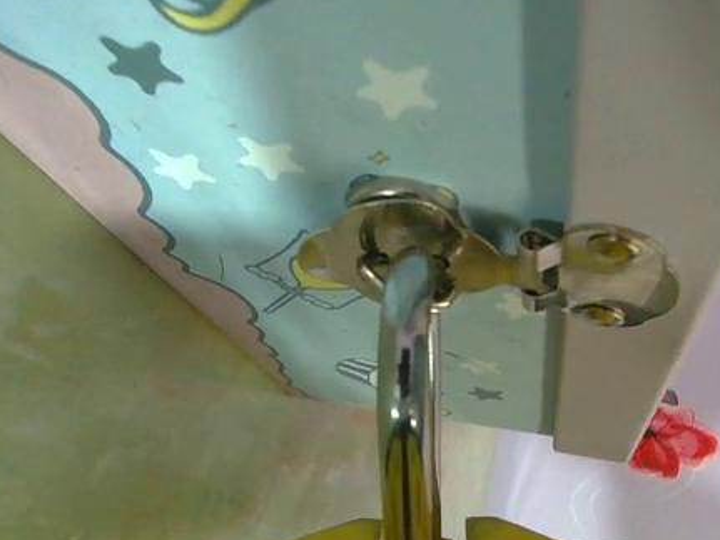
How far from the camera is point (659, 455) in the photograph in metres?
0.579

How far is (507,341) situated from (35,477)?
6.3 centimetres

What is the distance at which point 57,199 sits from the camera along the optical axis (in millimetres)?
83

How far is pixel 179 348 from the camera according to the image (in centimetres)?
10.8

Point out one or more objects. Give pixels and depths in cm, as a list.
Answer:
- pastel tin [383,7]: 5.0 cm

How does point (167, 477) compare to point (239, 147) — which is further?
point (167, 477)

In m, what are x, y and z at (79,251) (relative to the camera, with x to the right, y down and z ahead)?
(-0.035, -0.002, 0.087)

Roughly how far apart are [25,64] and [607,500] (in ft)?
2.031

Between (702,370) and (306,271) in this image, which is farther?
(702,370)

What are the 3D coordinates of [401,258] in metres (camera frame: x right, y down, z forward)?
(0.004, -0.001, 0.069)

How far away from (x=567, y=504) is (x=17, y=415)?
0.592 metres

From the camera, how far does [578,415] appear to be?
0.354 ft

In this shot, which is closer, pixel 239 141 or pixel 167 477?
pixel 239 141

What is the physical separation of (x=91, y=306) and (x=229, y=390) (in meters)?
0.041

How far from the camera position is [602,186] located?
58 mm

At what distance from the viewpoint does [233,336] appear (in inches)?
4.70

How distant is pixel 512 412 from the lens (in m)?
0.121

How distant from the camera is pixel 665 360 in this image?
82 mm
